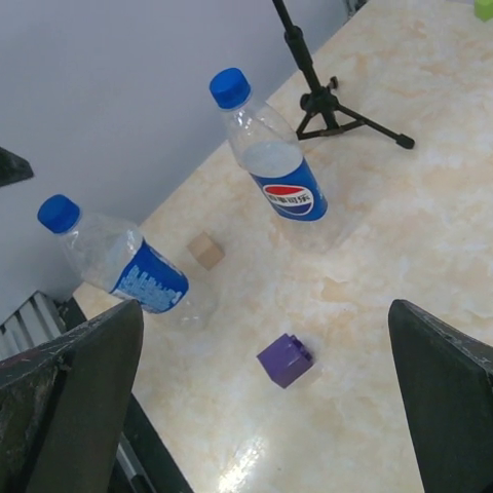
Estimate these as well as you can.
in the frame, does the purple cube at (285, 358) sit left or right of the bottle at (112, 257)? Answer: right
To get the bottle onto the purple cube at (285, 358), is the required image direction down or up? Answer: down
Hey, can you tell me if the purple cube at (285, 358) is narrower than 100 mm? (yes/no) Answer: yes
